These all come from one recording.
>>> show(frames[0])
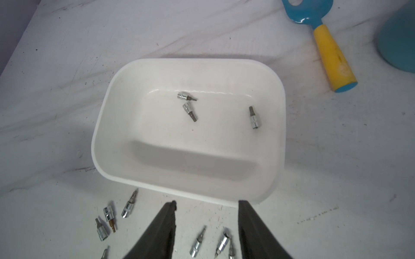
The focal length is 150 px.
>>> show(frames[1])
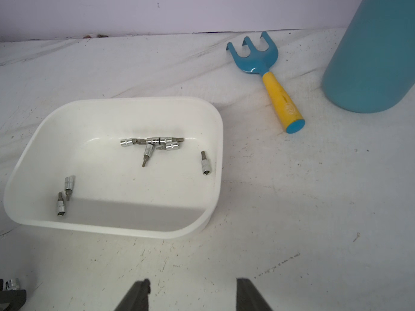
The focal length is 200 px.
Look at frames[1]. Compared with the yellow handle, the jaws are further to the left in the image.
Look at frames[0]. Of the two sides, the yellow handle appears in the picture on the right.
